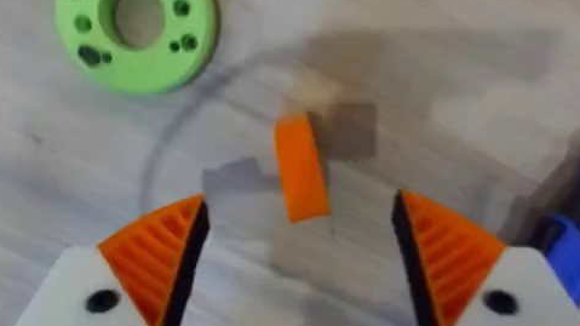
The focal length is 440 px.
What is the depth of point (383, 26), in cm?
26.7
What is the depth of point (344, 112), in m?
0.280
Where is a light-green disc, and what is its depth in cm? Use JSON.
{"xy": [147, 70], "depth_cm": 25.6}
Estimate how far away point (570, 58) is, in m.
0.270
